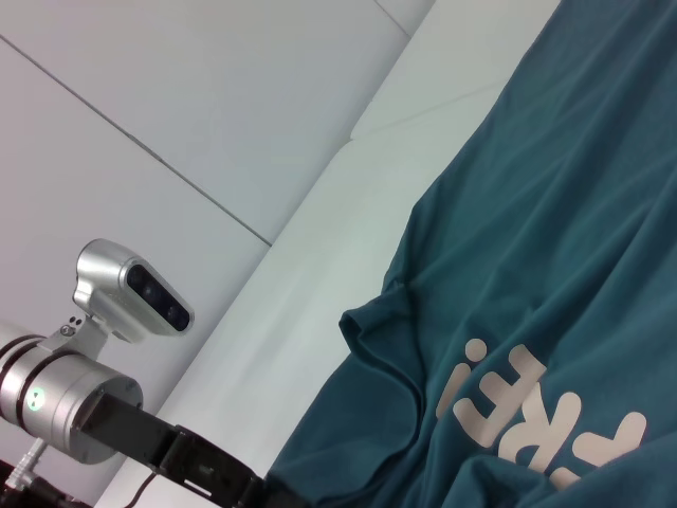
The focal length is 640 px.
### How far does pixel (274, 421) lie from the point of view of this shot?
In camera coordinates, pixel (274, 421) has a depth of 545 mm.

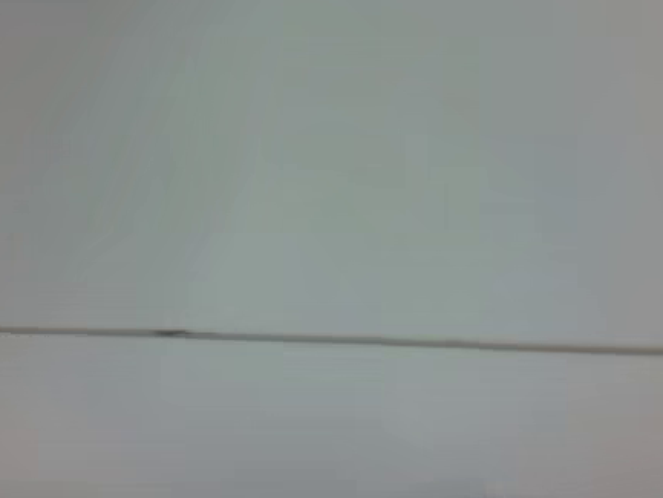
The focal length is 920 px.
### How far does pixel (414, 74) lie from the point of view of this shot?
In camera coordinates, pixel (414, 74) has a depth of 468 mm.

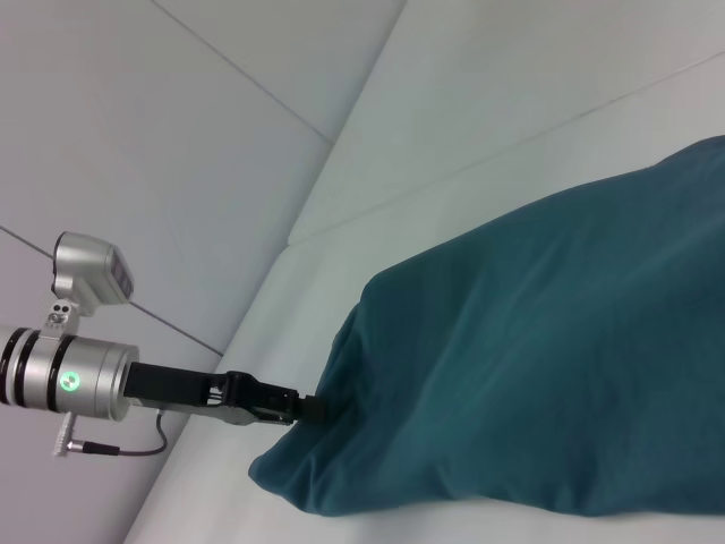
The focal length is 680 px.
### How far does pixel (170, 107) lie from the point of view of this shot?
In camera coordinates, pixel (170, 107) has a depth of 997 mm.

